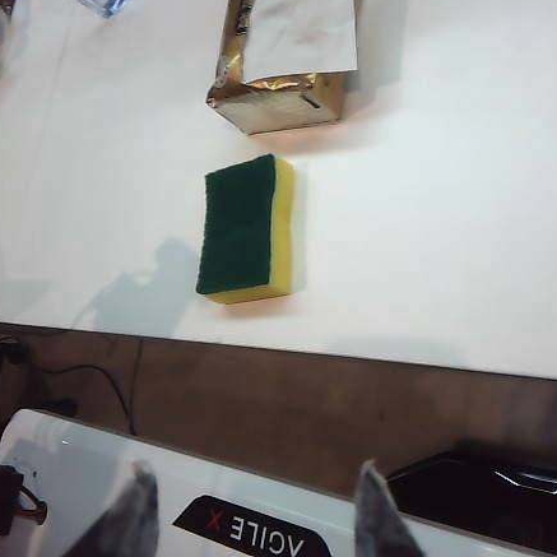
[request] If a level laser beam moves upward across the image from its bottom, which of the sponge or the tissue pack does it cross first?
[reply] the sponge
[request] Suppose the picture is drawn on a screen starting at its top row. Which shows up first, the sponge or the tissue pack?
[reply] the tissue pack
